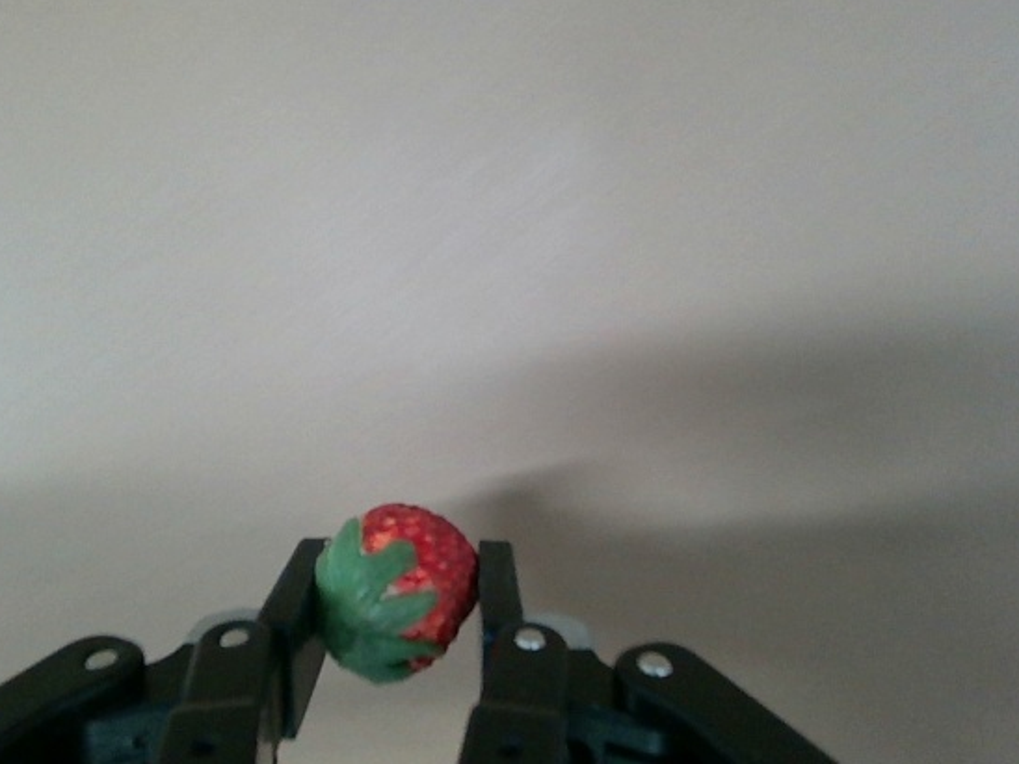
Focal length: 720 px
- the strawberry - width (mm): 30
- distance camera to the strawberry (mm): 133
